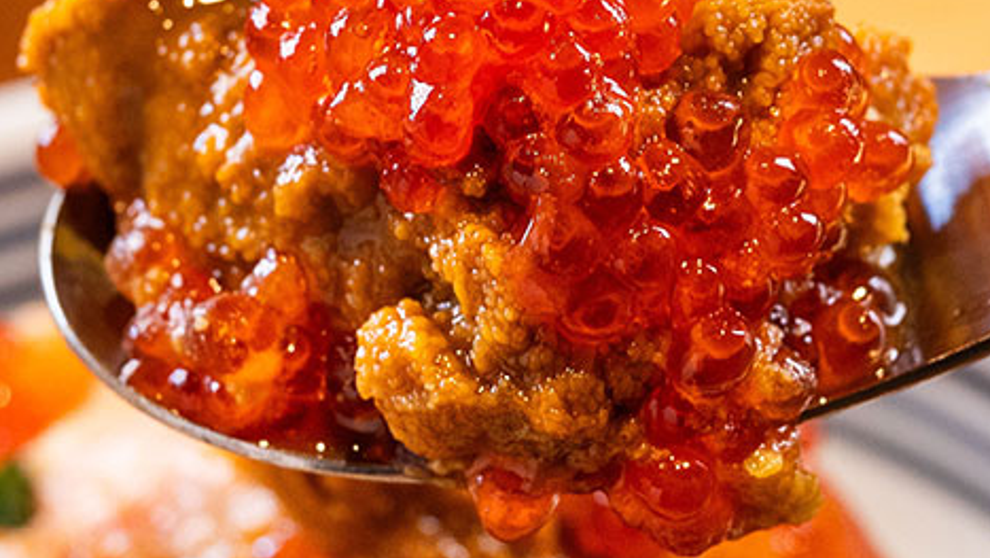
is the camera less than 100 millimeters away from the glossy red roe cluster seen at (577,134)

no

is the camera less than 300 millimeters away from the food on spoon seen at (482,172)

yes

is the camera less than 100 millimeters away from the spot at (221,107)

no

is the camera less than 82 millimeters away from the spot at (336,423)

no

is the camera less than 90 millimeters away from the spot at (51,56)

no

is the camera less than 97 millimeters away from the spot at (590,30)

no

